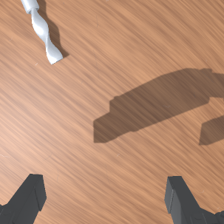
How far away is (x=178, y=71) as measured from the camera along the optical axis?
0.576ft

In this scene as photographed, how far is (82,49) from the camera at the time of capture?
17.5 cm

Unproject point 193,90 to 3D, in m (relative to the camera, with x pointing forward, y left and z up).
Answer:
(0.179, -0.071, 0.019)

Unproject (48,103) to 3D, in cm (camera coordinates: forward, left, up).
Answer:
(18.8, 5.6, 0.8)

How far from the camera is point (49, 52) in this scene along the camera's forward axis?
0.167m

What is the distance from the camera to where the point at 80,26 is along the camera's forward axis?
0.560 ft

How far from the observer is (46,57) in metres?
0.178

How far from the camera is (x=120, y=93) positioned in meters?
0.183

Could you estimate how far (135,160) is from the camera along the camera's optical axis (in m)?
0.197

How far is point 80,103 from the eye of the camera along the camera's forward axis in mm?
186

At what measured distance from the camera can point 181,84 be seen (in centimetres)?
17.8
